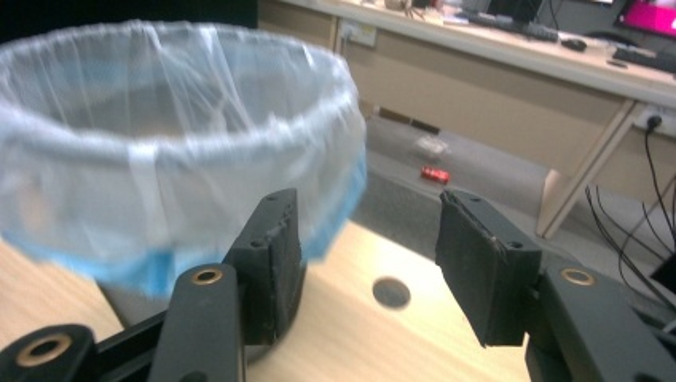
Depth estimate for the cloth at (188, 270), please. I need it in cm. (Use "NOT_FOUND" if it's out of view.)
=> NOT_FOUND
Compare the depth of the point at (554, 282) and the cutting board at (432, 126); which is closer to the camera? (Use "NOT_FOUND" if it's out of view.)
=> NOT_FOUND
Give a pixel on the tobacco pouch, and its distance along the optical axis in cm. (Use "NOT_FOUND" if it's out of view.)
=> NOT_FOUND
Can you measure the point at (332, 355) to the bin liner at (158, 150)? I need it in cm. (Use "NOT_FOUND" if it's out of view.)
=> As the crow flies, the point at (332, 355) to the bin liner at (158, 150) is 29.8 cm.
